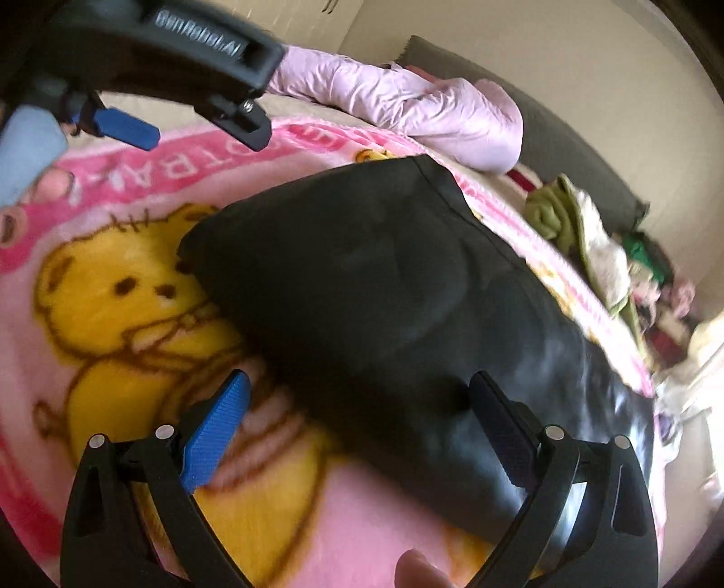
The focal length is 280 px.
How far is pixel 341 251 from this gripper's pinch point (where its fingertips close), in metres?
0.06

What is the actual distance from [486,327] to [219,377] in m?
0.14

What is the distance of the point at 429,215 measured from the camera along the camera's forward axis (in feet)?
0.62

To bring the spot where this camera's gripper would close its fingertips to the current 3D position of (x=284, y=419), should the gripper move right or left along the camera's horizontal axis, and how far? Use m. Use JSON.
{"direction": "left", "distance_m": 0.034}

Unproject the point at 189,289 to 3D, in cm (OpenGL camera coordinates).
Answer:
(-9.2, 0.4, -13.1)

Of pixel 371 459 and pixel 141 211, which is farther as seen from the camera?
pixel 141 211

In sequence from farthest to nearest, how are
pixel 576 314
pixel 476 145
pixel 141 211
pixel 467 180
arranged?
pixel 476 145, pixel 467 180, pixel 576 314, pixel 141 211

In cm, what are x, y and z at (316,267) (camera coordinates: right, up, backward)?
(-1.9, 1.3, -12.2)

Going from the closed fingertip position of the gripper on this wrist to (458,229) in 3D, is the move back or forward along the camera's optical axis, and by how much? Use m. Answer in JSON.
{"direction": "forward", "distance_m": 0.070}

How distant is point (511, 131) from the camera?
30.00 inches

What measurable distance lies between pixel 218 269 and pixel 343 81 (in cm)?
69.8

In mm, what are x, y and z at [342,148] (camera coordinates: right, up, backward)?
(-25, 212, -356)

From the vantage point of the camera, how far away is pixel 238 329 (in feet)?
0.41

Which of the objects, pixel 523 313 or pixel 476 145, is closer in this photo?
pixel 523 313

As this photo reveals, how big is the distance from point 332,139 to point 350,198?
263 mm

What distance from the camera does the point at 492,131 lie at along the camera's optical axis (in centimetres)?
71.1

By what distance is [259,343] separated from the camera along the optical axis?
118 mm

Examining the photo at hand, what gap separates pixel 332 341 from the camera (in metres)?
0.11

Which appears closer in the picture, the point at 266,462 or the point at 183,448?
the point at 183,448

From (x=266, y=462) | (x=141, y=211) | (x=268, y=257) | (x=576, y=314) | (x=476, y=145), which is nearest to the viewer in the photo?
(x=266, y=462)

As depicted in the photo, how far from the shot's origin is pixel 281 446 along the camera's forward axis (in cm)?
9.9

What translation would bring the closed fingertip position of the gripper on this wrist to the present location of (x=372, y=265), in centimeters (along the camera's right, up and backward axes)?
(0.5, 5.2, -0.6)

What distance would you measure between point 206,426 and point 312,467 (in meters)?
0.05

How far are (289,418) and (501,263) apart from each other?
0.589 feet

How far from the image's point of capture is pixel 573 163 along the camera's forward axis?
1.29 meters

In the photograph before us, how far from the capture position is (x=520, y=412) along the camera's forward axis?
76 millimetres

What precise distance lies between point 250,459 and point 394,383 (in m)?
0.06
